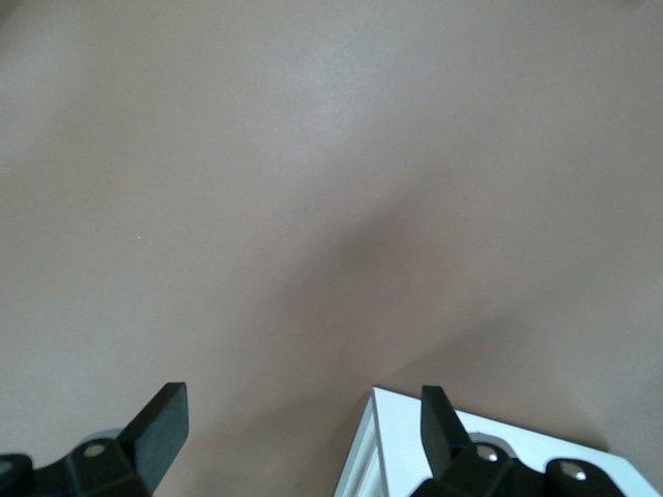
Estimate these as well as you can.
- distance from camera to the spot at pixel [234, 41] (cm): 40.6
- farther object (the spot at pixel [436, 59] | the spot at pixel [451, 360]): spot at pixel [451, 360]
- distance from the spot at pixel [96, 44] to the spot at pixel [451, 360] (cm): 53.1
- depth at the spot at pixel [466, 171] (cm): 43.8
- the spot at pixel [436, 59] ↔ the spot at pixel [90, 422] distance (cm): 61.6
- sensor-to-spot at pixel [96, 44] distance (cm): 40.7
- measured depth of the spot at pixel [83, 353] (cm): 50.0
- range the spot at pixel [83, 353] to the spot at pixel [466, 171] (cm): 51.3
